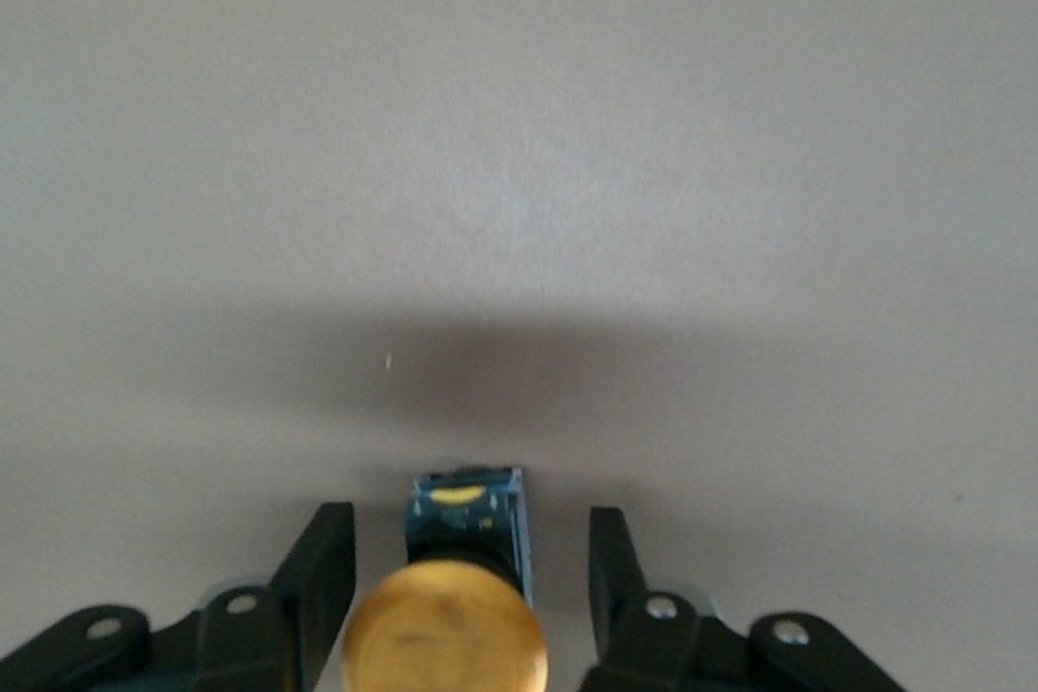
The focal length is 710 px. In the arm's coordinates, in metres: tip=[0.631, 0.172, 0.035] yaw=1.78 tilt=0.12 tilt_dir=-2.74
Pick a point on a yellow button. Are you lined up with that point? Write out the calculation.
Yellow button: pixel (445, 647)
Spot straight below the gripper: (475, 545)
Error right in the image ≈ -0.002 m
Error up in the image ≈ -0.005 m
Image right, in the arm's axes = (cos(yaw), sin(yaw)) = (cos(1.78), sin(1.78)) = (-0.208, 0.978)
Image up, in the arm's axes = (-sin(yaw), cos(yaw)) = (-0.978, -0.208)
Move = error right · image right + error up · image up = -0.002 · (-0.208, 0.978) + (-0.005) · (-0.978, -0.208) = (0.005, -0.001) m
Goal = tip + move = (0.631, 0.172) + (0.005, -0.001) = (0.636, 0.171) m
Distance to move = √(0.005² + (-0.001)²) = 0.005 m
Lined up (within 0.02 m)? 0.005 < 0.02, so yes
